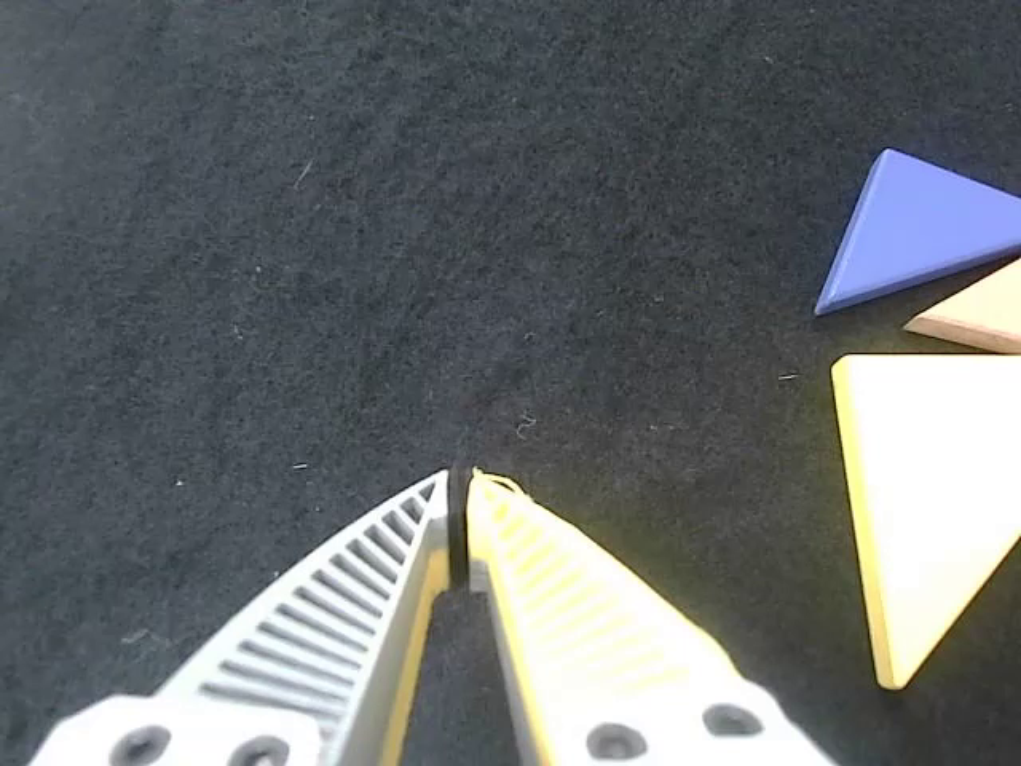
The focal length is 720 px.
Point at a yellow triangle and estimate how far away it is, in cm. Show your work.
Pixel: (926, 497)
Endpoints: (925, 356), (931, 652)
Size in the image = √((931 - 925)² + (652 - 356)²) = 296 px
Physical size ≈ 5.9 cm
Depth = focal length · physical size / size in the image = 720 · 5.9 / 296 = 14.4 cm
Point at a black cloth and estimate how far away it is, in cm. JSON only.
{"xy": [321, 240], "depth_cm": 17.6}
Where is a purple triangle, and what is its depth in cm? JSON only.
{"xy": [926, 224], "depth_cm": 16.6}
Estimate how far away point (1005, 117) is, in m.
0.187
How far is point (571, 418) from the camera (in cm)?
16.1
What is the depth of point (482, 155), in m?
0.184
